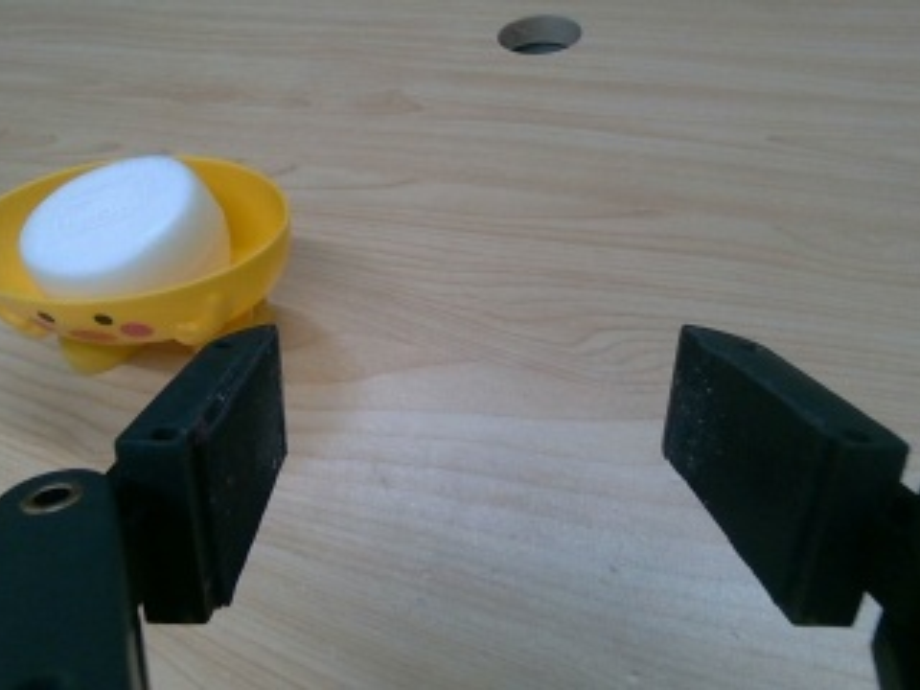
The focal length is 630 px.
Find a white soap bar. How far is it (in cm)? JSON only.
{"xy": [125, 222], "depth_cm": 20.3}
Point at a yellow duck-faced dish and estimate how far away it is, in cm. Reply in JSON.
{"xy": [168, 314], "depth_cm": 19.7}
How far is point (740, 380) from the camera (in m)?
0.084
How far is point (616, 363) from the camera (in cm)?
22.0
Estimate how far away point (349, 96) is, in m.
0.358
